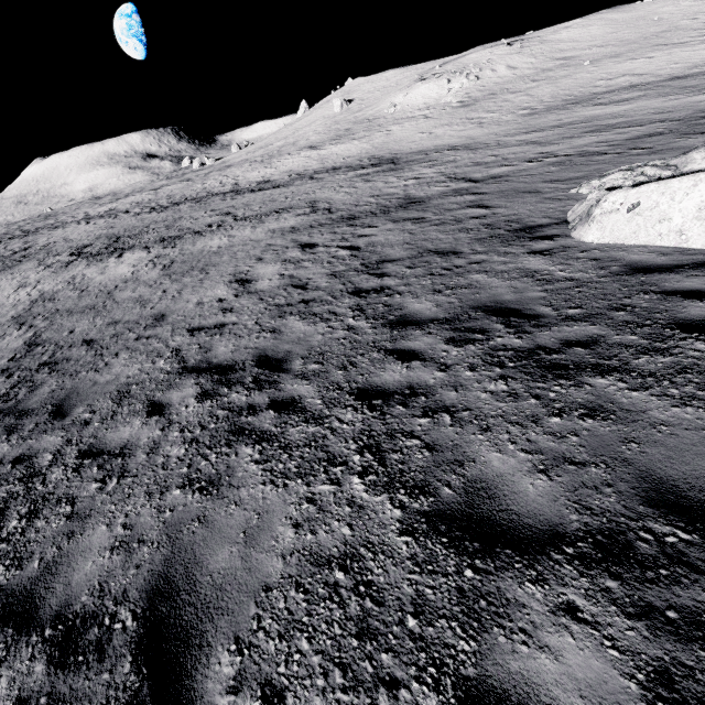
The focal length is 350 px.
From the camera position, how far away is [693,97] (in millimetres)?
21719

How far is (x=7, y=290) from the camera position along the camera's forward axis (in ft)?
61.4

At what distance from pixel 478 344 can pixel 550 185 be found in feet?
35.7

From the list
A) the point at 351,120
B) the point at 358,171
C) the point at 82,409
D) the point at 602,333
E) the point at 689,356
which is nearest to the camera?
the point at 689,356

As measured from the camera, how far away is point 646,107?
22.6 metres

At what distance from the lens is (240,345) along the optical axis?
7.29 meters

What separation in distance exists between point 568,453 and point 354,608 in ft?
7.35

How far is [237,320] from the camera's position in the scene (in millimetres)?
8586

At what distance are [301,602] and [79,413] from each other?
5.83m

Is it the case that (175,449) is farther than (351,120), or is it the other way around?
(351,120)

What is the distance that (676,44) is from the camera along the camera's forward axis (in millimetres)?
35312

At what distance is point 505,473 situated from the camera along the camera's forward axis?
3.14m

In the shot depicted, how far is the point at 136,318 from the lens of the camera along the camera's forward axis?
34.7 feet

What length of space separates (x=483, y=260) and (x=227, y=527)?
7526mm

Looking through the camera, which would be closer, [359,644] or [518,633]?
[518,633]

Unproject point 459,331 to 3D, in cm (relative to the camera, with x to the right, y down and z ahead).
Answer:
(173, -35, 566)

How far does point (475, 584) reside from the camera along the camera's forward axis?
2.43 meters

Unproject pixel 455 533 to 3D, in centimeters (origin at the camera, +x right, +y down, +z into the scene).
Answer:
(81, 143, 277)

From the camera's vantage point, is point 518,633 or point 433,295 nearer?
point 518,633

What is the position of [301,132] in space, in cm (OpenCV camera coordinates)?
(-973, -4173, 6694)

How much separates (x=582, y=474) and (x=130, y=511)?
4503 mm

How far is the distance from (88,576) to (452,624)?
3.24 m

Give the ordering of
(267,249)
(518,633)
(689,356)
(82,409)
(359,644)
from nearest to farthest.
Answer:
(518,633) → (359,644) → (689,356) → (82,409) → (267,249)
